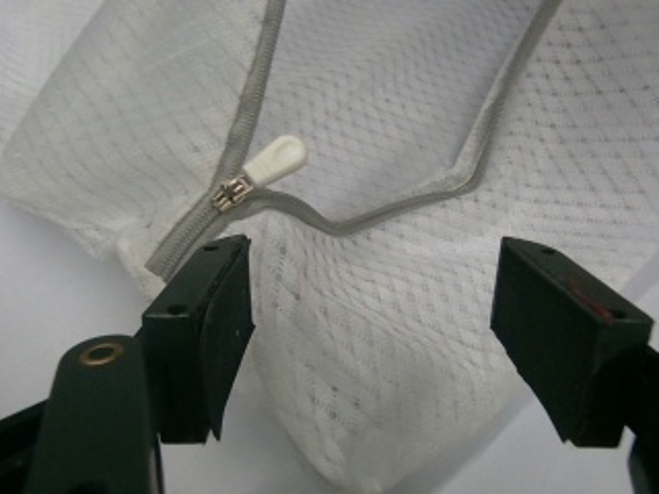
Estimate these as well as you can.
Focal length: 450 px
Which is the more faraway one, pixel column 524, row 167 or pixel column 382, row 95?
Pixel column 382, row 95.
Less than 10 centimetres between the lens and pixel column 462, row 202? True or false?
False.
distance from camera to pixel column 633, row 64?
15.3 centimetres.
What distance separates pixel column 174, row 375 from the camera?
6.5 centimetres.
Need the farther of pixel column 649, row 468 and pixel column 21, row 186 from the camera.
Pixel column 21, row 186.
